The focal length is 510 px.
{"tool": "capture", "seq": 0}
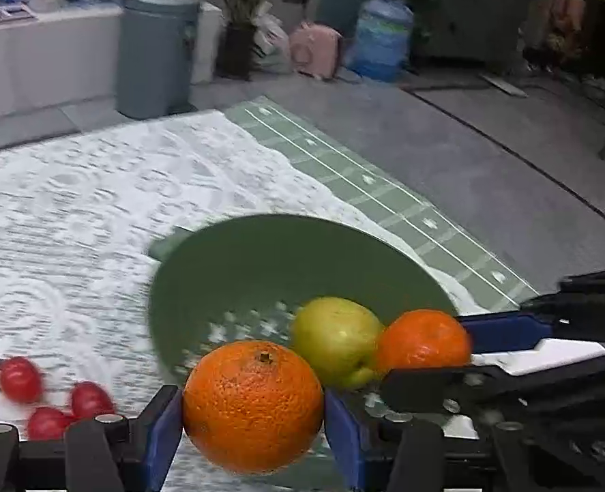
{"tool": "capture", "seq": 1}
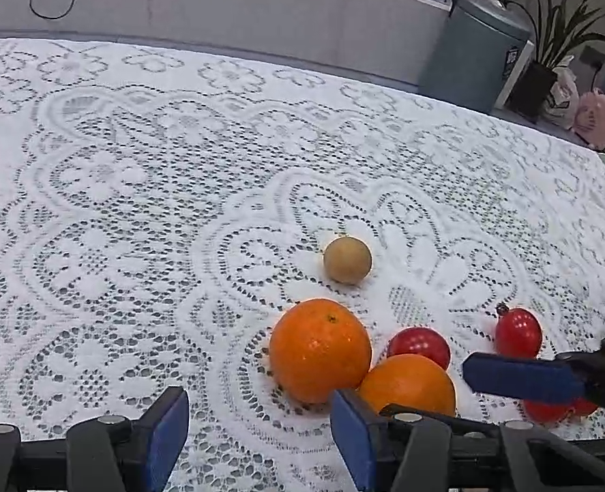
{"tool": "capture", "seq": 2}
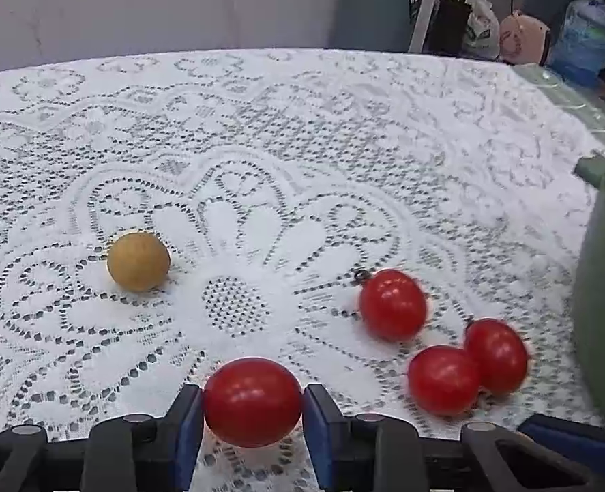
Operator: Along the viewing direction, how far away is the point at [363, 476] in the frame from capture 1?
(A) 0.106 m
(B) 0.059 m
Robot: (A) 0.106 m
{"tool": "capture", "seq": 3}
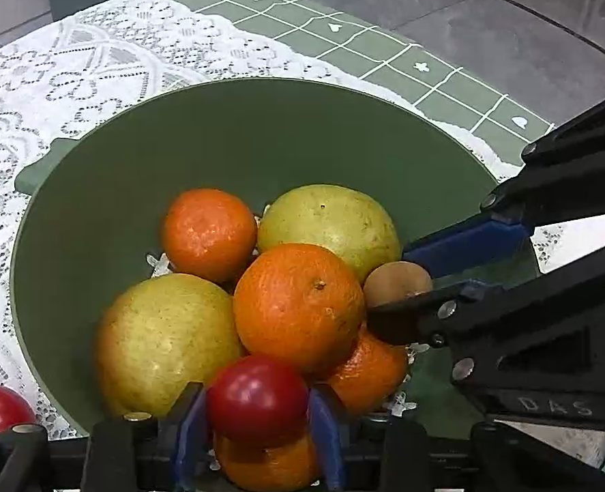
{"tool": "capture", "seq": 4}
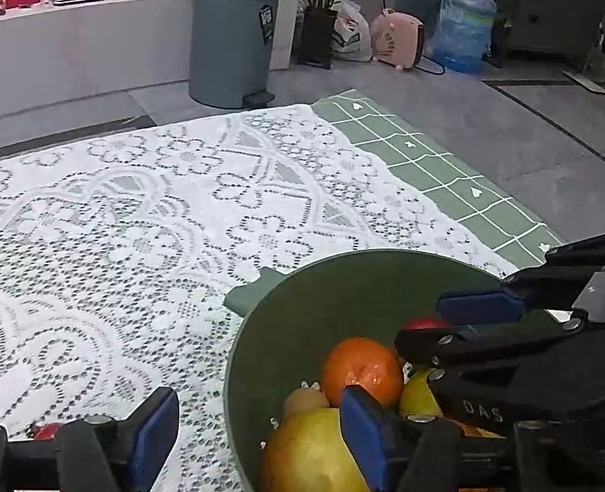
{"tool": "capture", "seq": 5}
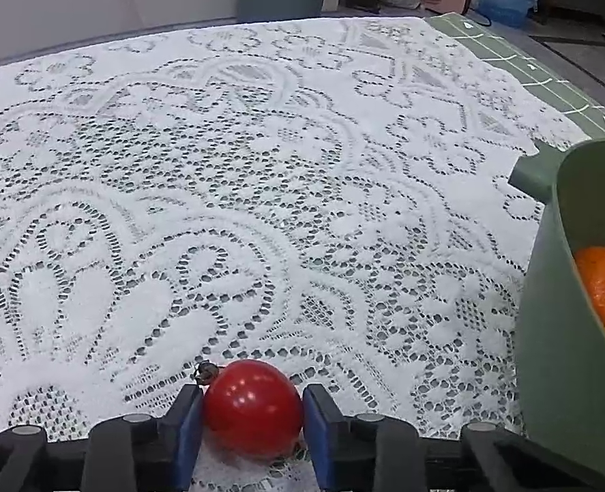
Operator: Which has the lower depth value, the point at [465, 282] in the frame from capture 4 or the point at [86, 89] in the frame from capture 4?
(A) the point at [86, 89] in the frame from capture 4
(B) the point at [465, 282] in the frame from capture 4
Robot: (B) the point at [465, 282] in the frame from capture 4
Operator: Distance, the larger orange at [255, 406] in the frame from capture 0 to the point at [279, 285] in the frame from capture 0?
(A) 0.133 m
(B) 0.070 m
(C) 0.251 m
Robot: (C) 0.251 m
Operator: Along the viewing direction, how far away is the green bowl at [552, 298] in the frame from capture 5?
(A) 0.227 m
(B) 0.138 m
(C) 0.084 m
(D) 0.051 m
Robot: (B) 0.138 m
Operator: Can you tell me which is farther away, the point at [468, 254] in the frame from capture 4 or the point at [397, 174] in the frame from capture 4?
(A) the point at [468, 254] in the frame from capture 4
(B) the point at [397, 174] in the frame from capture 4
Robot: (B) the point at [397, 174] in the frame from capture 4
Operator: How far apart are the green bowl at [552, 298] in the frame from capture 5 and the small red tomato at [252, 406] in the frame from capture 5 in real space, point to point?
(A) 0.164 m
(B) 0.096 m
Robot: (B) 0.096 m
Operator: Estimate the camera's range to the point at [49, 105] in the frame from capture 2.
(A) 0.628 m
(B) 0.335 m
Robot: (B) 0.335 m
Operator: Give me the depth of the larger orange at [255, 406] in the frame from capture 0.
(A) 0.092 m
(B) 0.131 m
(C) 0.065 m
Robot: (B) 0.131 m
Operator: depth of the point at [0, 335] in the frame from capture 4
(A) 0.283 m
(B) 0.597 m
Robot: (A) 0.283 m
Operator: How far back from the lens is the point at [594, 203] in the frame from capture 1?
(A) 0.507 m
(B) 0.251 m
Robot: (A) 0.507 m
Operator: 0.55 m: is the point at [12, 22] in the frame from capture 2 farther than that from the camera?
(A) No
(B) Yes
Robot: (B) Yes
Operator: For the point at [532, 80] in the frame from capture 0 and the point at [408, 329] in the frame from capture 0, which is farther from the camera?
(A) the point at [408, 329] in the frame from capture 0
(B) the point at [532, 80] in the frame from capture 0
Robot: (B) the point at [532, 80] in the frame from capture 0
